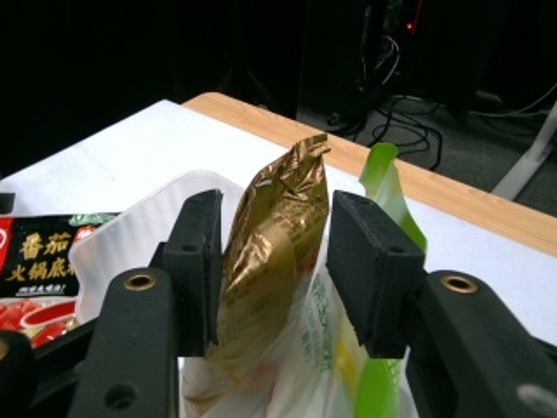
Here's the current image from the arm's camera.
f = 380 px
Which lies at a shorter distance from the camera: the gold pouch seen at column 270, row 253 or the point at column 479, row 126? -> gold pouch seen at column 270, row 253
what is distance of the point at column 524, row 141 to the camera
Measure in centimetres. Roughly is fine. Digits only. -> 169
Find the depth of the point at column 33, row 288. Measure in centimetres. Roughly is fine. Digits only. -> 31
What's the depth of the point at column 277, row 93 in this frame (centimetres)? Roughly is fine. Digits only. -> 155
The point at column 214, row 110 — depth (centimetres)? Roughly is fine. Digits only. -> 61
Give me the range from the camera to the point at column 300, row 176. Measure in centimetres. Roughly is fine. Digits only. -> 14
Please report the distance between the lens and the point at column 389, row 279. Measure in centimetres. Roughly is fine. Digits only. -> 8
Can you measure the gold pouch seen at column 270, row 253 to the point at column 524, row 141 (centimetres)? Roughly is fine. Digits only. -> 191
